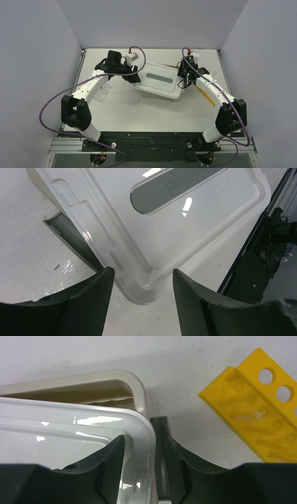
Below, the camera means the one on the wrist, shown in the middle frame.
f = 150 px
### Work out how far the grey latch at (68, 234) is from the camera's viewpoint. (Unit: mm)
167 mm

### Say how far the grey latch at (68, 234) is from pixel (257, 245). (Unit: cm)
52.2 cm

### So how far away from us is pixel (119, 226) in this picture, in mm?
168 mm

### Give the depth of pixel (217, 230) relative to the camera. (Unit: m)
0.205 m

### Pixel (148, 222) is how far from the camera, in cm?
18.0 cm

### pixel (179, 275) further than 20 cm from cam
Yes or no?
No

